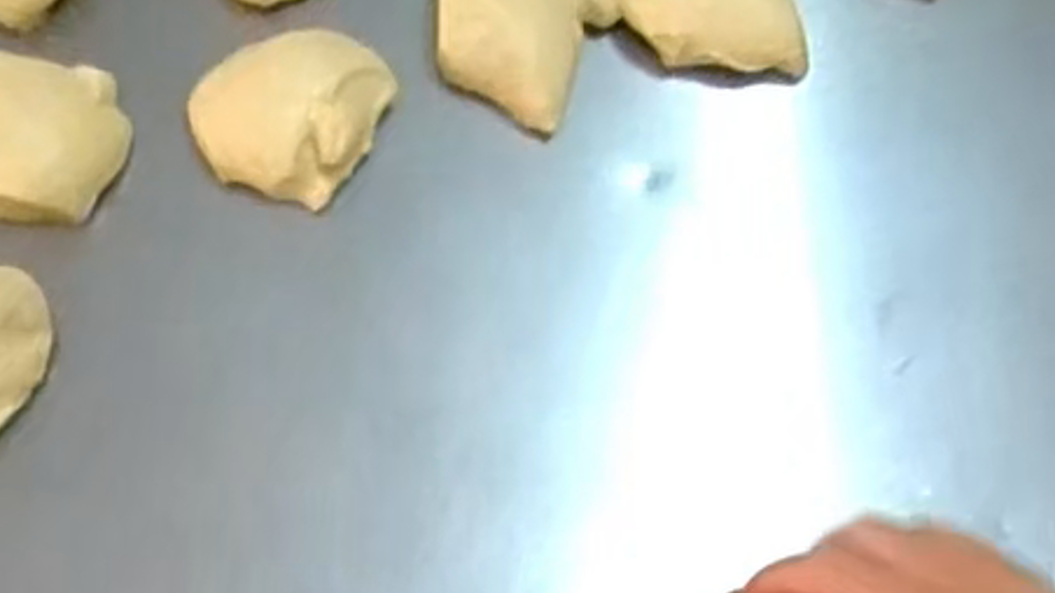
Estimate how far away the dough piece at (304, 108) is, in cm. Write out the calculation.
Opposite edges: (186, 102), (393, 100)
Physical span: about 7.4 cm
Span in pixels = sqrt((393 - 186)^2 + (102 - 100)^2) = 207 px
Focal length: about 1470 px
Depth = focal length * physical span / span in pixels = 1470 * 7.4 / 207 = 52.6 cm
